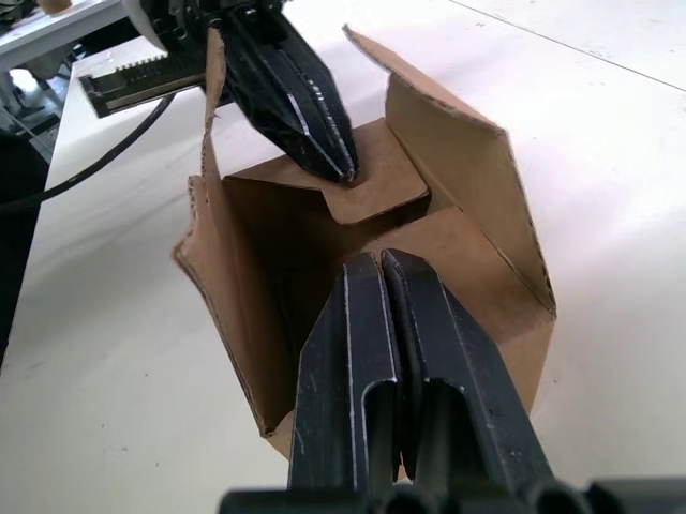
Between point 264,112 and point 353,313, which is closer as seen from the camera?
point 353,313

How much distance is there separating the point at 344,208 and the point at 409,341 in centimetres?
7.6

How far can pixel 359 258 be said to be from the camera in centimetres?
8.7

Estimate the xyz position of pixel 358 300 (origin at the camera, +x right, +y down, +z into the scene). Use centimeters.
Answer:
(0.3, 0.8, 7.1)

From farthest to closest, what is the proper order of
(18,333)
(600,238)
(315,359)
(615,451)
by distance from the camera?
(18,333) > (600,238) > (615,451) > (315,359)

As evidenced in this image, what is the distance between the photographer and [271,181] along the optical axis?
0.138 meters

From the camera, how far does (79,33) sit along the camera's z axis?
0.894m

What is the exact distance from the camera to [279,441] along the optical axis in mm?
82

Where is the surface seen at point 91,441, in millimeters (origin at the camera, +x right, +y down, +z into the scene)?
(-106, 80, 174)

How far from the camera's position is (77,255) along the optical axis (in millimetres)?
270

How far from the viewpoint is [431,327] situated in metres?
0.065

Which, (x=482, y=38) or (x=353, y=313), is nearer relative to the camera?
(x=353, y=313)

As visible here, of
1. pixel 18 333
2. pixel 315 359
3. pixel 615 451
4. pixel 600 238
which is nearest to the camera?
pixel 315 359

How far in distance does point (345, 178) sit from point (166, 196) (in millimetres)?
193

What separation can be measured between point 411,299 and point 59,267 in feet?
0.909

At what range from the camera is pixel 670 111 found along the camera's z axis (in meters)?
0.213

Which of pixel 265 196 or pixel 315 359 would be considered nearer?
pixel 315 359

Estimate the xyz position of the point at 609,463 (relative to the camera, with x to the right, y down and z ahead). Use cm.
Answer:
(7.7, 6.1, 12.0)

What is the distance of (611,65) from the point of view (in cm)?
25.2

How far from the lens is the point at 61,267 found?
0.876 ft

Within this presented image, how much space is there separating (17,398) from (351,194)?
0.198 metres

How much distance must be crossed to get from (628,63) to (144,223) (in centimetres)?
31.8
